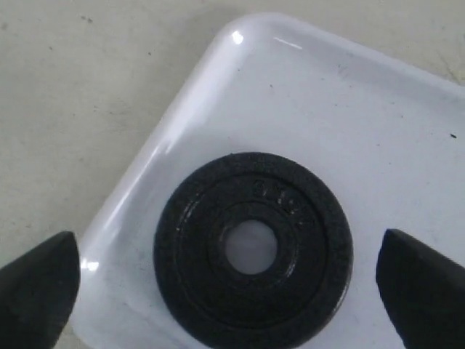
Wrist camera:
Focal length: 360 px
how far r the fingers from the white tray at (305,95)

about 0.101 m

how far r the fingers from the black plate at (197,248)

about 0.037 m

